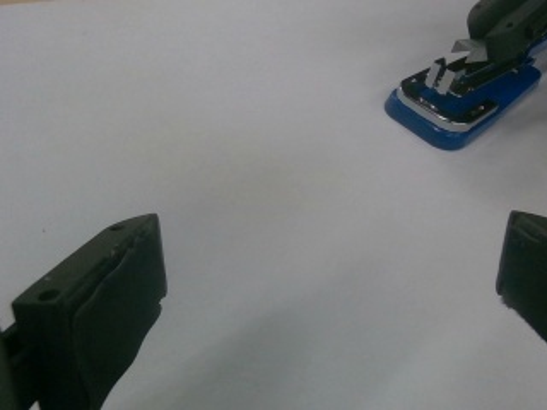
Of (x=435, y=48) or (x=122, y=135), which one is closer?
(x=122, y=135)

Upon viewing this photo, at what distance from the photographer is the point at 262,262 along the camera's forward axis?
164 millimetres

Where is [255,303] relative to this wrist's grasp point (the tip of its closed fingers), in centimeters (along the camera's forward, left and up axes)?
(3.9, 2.3, -3.2)

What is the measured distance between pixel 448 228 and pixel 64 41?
0.918 ft

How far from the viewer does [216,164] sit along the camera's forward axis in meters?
0.200

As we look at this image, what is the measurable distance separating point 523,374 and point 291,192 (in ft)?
0.413

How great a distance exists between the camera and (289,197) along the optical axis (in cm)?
18.9

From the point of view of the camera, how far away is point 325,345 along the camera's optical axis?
14.2 centimetres

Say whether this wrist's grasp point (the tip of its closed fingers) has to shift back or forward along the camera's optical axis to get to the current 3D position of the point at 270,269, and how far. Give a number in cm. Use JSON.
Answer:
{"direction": "forward", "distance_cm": 4.9}

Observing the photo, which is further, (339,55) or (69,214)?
(339,55)

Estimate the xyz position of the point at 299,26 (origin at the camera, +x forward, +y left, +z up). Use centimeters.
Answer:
(31.0, -2.2, 15.0)

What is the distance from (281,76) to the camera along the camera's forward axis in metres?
0.259

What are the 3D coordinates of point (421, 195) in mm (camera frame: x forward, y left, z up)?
(195, -79, 5)

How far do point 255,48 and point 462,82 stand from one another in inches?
5.87

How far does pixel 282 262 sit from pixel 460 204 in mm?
103

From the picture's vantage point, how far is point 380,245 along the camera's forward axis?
173 mm

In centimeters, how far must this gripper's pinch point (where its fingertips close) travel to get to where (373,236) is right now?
7.1

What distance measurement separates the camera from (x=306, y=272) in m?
0.162

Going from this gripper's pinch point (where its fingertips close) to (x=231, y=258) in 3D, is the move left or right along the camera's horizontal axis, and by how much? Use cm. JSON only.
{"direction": "left", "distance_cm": 3.4}

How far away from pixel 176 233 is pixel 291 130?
0.309 feet

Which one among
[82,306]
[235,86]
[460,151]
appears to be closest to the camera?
[82,306]

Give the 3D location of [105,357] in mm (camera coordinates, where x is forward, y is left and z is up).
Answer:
(68, 30, -28)

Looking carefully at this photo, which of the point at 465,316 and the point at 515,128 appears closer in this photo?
the point at 465,316

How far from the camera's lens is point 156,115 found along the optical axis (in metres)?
0.223

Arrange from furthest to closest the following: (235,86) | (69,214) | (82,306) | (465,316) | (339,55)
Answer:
(339,55), (235,86), (69,214), (465,316), (82,306)

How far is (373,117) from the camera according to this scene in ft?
0.773

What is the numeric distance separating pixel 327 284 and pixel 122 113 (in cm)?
15.5
